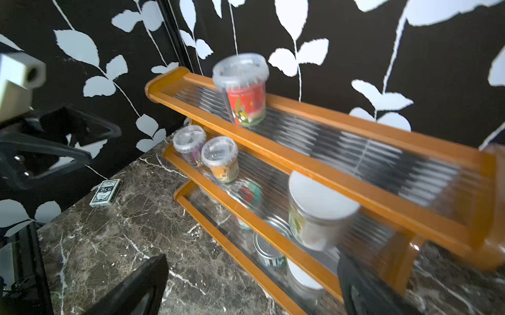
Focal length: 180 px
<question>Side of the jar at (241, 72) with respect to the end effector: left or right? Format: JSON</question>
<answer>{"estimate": "left"}</answer>
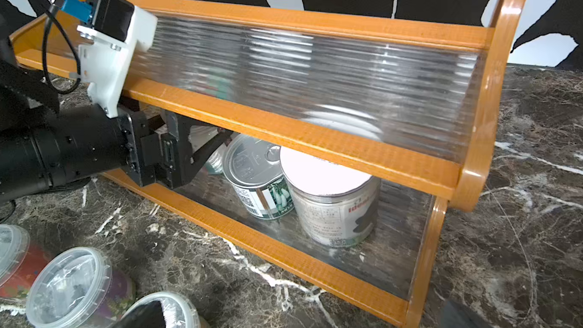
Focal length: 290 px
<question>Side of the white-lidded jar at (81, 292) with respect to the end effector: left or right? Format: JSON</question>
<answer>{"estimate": "left"}</answer>
